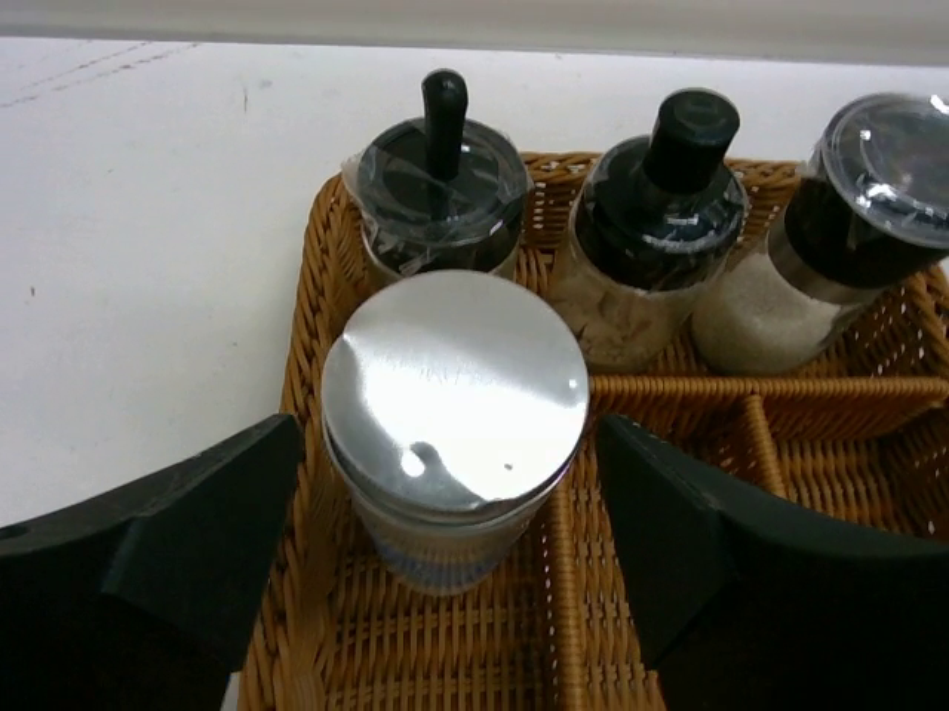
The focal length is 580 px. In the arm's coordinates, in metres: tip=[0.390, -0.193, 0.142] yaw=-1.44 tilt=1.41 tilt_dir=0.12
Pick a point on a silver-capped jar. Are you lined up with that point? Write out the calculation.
Silver-capped jar: at (452, 422)
Spot straight below the gripper: (445, 428)
Error right in the image ≈ 0.001 m
Error up in the image ≈ -0.012 m
Image right, in the arm's axes = (cos(yaw), sin(yaw)) = (cos(-1.44), sin(-1.44)) = (0.130, -0.991)
Image up, in the arm's axes = (-sin(yaw), cos(yaw)) = (0.991, 0.130)
Move = error right * image right + error up * image up = 0.001 * (0.130, -0.991) + (-0.012) * (0.991, 0.130) = (-0.012, -0.003) m
New position = tip + move = (0.390, -0.193) + (-0.012, -0.003) = (0.378, -0.196) m
Distance to move = sqrt((-0.012)^2 + (-0.003)^2) = 0.012 m
Lined up (within 0.02 m)? 0.012 < 0.02, so yes
